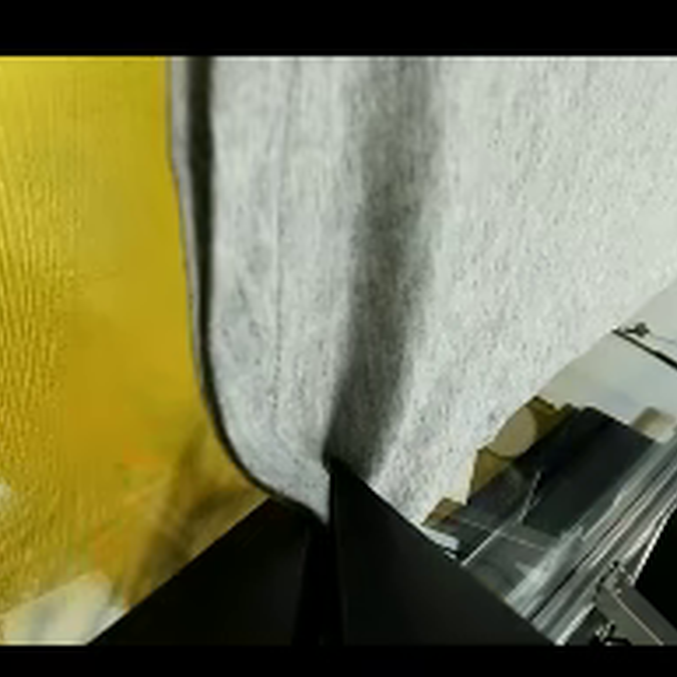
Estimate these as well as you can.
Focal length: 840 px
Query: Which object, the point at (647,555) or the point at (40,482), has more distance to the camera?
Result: The point at (647,555)
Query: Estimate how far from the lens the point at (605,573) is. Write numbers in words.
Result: Fifty-six centimetres
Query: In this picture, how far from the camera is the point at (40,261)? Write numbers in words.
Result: Thirteen centimetres
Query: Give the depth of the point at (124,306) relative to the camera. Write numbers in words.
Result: Fourteen centimetres
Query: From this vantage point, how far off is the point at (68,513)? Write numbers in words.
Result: Sixteen centimetres
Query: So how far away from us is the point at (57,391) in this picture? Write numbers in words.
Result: Fourteen centimetres
